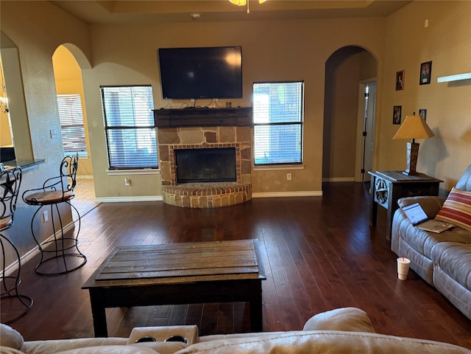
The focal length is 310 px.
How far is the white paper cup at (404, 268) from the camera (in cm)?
272.3
